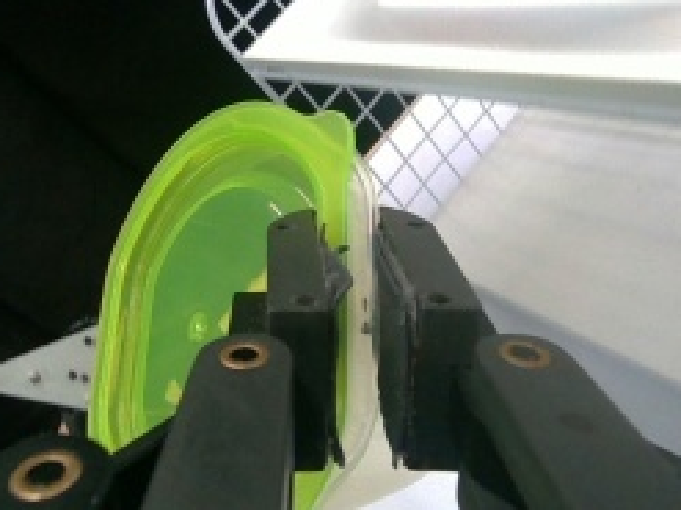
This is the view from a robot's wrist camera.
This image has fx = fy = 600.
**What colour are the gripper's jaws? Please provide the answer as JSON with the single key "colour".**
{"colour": "black"}

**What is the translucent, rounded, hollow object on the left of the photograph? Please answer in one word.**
Container

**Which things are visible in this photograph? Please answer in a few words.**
Gripper, plastic container, white surfaces, wire mesh

**Which is farther away in this picture, pixel (205, 12) or the shelf at (679, 48)?**
pixel (205, 12)

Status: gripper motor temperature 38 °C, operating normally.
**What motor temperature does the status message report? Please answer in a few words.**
38 °C

**Estimate the camera's range to pixel (39, 86). In cm, please. Leave out the unit.**
107.7

